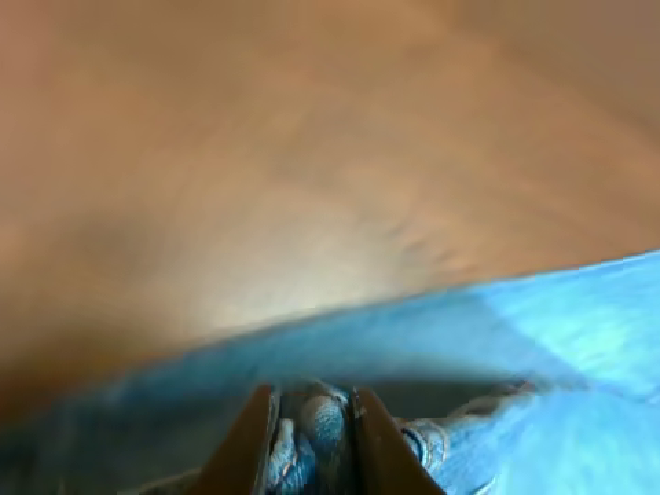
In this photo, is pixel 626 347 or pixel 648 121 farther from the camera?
pixel 648 121

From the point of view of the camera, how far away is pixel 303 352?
1.188 feet

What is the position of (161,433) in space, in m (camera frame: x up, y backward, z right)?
(-0.134, -0.315, -0.121)

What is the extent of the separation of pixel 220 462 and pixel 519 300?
0.435 m

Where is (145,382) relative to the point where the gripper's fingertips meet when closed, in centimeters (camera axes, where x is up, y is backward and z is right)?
(-6.4, -22.3, -13.0)

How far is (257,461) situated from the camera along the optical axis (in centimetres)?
6.3

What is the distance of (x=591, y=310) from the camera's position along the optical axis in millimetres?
477

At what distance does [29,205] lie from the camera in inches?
12.37

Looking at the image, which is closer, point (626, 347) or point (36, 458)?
point (36, 458)

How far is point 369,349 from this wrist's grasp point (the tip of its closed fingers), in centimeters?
29.5

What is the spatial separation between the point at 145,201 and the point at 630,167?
1.787 ft

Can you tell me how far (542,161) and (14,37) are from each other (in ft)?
1.658

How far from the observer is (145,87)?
0.360 meters

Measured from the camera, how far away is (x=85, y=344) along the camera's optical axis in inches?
12.18

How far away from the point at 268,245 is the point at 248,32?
0.198m

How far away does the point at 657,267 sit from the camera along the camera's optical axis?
20.61 inches

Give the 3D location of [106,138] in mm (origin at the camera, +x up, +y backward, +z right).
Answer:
(85, -342, -174)

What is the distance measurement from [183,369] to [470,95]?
0.390 m

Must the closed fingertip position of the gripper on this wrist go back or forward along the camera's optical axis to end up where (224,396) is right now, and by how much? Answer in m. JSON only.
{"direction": "forward", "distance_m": 0.240}

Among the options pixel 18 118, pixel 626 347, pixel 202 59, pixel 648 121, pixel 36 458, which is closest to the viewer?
pixel 36 458

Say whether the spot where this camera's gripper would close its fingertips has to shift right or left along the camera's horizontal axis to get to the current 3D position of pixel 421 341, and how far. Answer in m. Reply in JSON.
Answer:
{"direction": "right", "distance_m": 0.085}

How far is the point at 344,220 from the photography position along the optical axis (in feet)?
1.305

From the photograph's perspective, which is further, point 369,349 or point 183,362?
point 369,349

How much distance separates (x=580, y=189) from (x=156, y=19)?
1.532 feet

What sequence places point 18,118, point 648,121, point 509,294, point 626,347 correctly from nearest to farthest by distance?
point 18,118
point 509,294
point 626,347
point 648,121

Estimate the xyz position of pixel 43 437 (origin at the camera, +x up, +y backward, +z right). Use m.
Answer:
(-0.127, -0.290, -0.192)

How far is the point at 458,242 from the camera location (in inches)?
17.13
